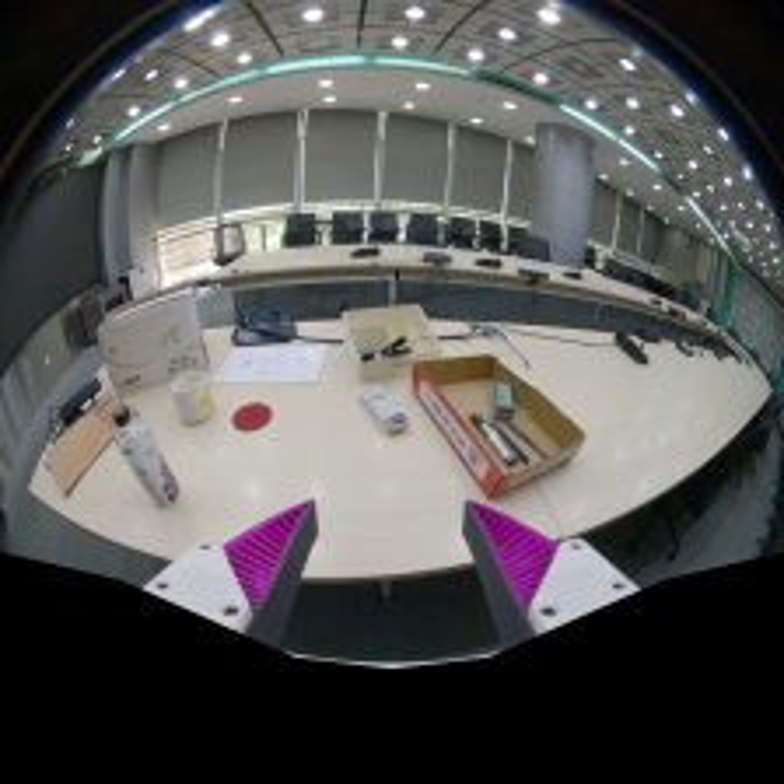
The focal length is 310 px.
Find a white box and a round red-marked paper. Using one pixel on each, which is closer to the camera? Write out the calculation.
White box: pixel (369, 330), depth ~ 77.9 cm
Round red-marked paper: pixel (250, 418), depth ~ 60.0 cm
Comparison: 60.0 < 77.9
Closer to the camera: round red-marked paper
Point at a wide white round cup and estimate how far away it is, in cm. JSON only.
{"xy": [190, 397], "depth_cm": 53.1}
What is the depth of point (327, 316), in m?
3.48
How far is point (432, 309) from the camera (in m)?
3.55
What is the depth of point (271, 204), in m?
4.13
